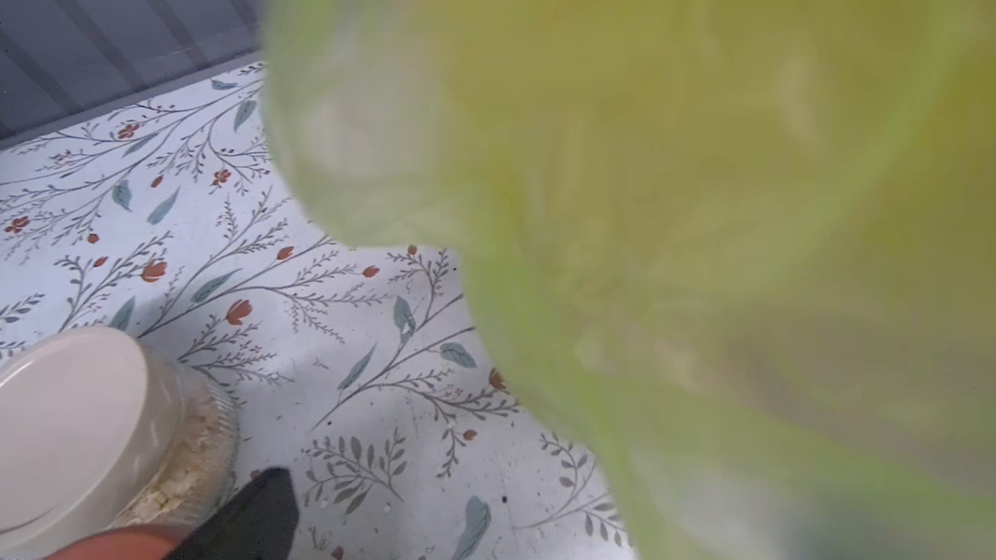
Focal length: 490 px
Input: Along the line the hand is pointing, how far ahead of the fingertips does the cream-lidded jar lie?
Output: Around 0.069 m.
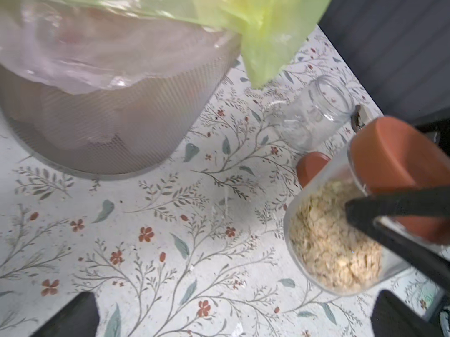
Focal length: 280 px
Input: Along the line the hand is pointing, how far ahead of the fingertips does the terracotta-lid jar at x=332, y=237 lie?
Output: Around 0.077 m.
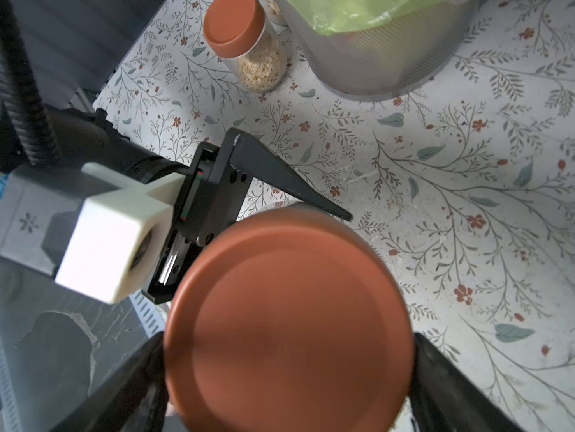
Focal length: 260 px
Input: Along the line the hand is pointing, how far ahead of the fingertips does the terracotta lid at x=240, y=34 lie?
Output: Around 0.310 m.
